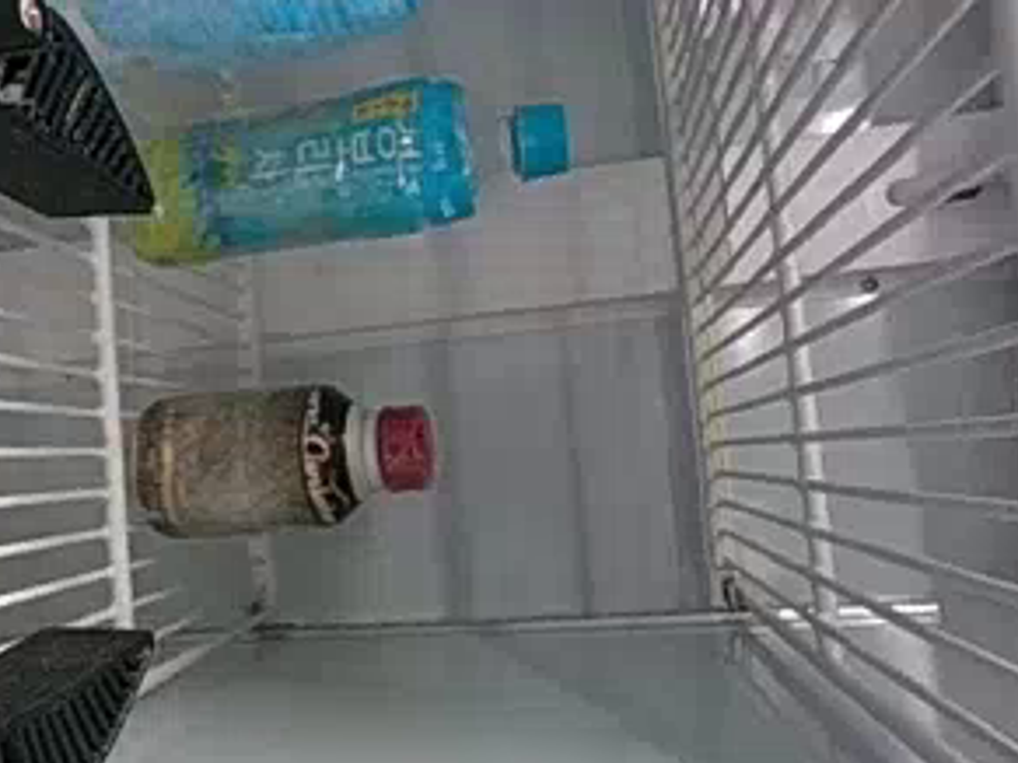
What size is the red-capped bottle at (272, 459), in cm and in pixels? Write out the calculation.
True span ≈ 13.2 cm
Endpoints: (136, 470), (436, 447)
Span in pixels = √((436 − 136)² + (470 − 447)²) = 301 px
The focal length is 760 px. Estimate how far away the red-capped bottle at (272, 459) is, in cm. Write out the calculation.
Depth = focal length × true span / span in pixels = 760 × 13.2 / 301 = 33.3 cm
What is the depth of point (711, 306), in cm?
44.4
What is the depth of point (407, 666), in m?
0.379
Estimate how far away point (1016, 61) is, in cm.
12.5
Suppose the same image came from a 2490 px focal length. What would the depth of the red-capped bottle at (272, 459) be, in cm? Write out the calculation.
Depth = focal length × true span / span in pixels = 2490 × 13.2 / 301 = 109.2 cm
